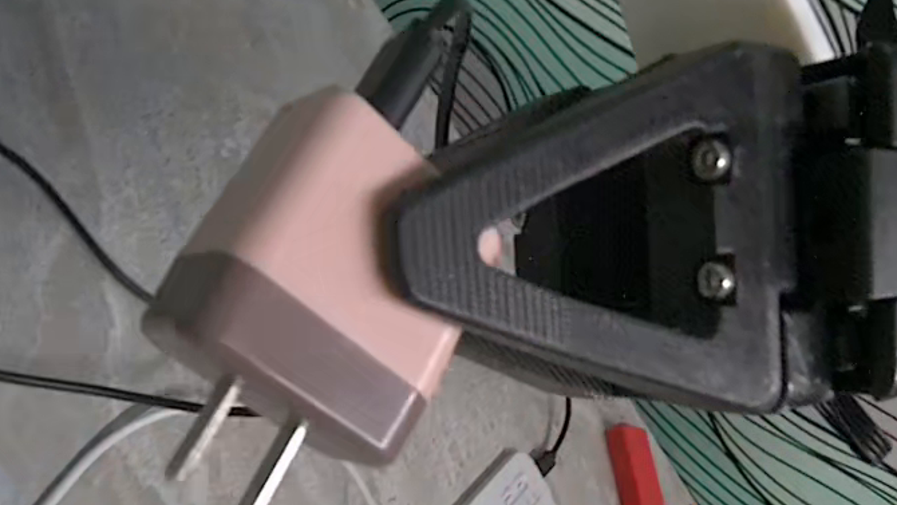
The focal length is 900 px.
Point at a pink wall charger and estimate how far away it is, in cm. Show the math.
Position in the image: (301, 288)
Endpoints: (193, 235), (431, 398)
Size in the image = √((431 − 193)² + (398 − 235)²) = 288 px
Physical size ≈ 4.4 cm
Distance from the camera = focal length × physical size / size in the image = 900 × 4.4 / 288 = 13.8 cm
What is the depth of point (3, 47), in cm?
34.4
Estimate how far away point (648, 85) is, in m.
0.168
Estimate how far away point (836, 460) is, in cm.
69.5
